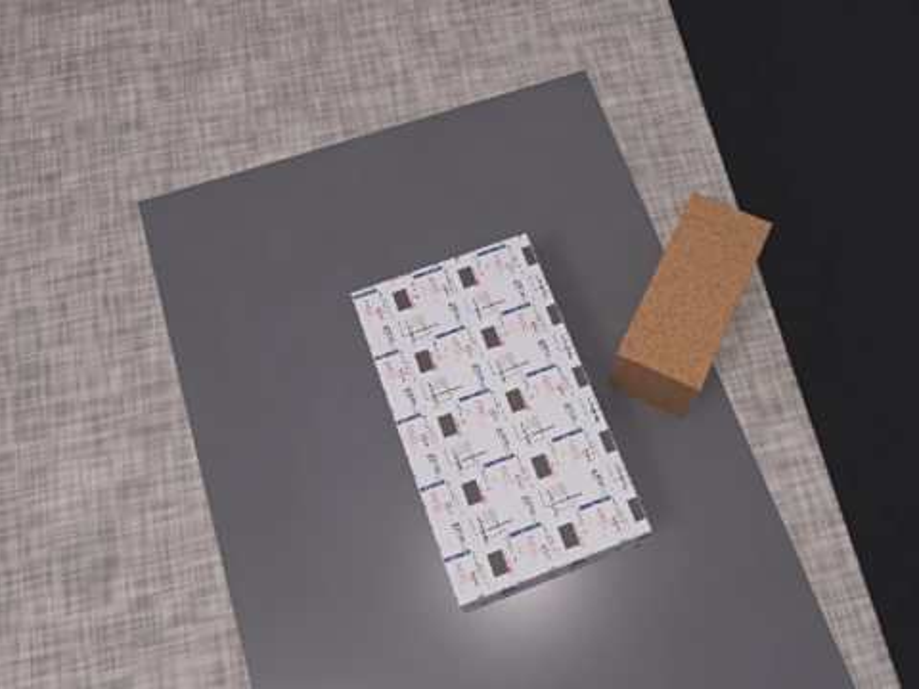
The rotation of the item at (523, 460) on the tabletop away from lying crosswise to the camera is 70 deg.
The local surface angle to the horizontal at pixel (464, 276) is 0 deg.
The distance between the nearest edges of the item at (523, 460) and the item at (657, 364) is 1.0 inches.
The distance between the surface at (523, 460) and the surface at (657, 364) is 4.5 inches.
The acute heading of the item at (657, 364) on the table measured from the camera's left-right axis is 63 deg.
